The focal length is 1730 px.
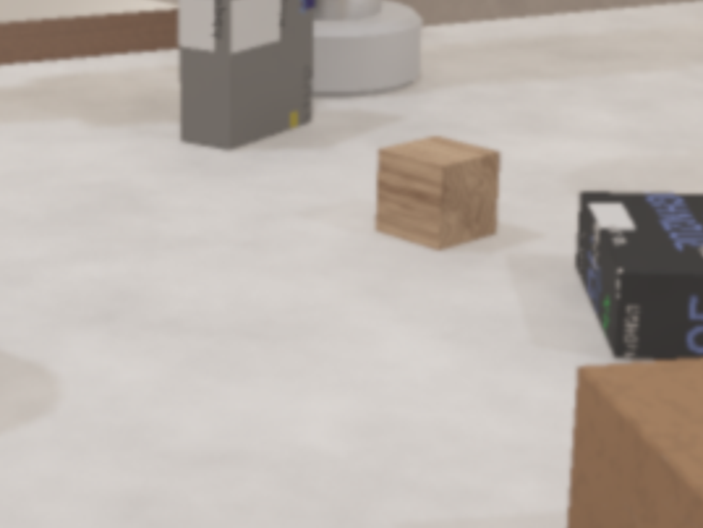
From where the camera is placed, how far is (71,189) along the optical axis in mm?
678

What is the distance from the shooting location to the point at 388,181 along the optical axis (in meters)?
0.626

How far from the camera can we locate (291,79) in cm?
77.1

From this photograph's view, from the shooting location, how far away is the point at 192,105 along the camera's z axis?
2.443ft

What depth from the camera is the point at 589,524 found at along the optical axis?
0.395 m

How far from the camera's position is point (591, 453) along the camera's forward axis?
1.283ft
